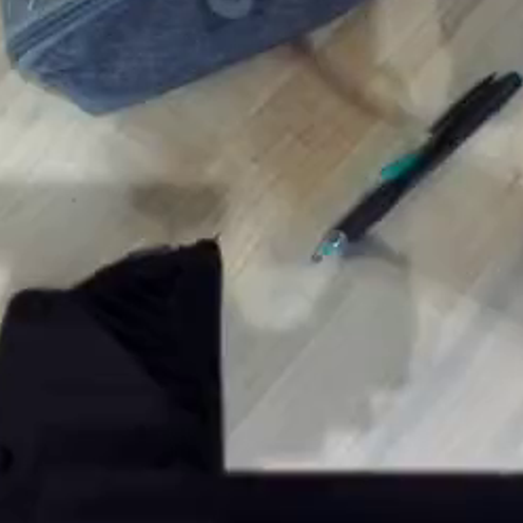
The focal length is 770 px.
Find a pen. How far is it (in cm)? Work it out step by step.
Position in the image: (494, 91)
Edges: (313, 259), (513, 74)
Apparent size = sqrt((513 - 313)^2 + (259 - 74)^2) = 272 px
Physical size ≈ 14.2 cm
Depth = focal length * physical size / apparent size = 770 * 14.2 / 272 = 40.2 cm
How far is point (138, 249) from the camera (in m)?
0.346
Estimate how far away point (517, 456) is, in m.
0.380
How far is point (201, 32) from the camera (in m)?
0.308
